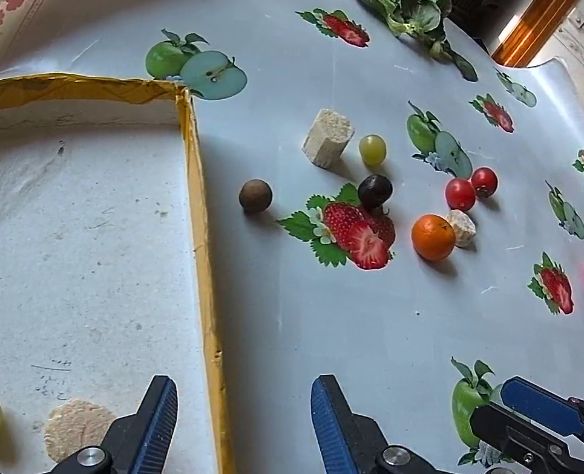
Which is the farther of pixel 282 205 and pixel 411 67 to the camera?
pixel 411 67

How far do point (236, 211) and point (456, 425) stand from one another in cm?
20.3

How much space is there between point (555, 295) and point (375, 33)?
0.366m

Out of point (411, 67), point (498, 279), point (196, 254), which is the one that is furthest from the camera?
point (411, 67)

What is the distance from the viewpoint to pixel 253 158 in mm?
272

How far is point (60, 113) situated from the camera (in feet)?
0.718

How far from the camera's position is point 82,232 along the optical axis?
0.635 feet

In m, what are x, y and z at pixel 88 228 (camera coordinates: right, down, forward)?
(-0.119, -0.008, 0.196)

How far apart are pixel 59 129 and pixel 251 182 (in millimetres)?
146

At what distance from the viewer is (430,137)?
363 millimetres

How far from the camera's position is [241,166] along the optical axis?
0.263m

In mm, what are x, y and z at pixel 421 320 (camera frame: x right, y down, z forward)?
(92, 56, 246)

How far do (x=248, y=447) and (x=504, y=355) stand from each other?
21.4 centimetres

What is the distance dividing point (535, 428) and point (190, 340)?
0.178 meters

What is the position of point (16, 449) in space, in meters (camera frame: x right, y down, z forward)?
(-0.130, 0.098, 0.119)

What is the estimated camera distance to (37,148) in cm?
20.9

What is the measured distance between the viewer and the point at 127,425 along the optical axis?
0.269ft

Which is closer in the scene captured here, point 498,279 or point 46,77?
point 46,77

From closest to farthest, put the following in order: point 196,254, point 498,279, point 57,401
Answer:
1. point 57,401
2. point 196,254
3. point 498,279

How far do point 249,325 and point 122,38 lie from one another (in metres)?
0.282

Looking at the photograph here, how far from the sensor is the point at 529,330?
10.97 inches

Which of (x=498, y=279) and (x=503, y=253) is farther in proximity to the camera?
(x=503, y=253)

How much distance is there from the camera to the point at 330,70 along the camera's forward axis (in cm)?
34.6
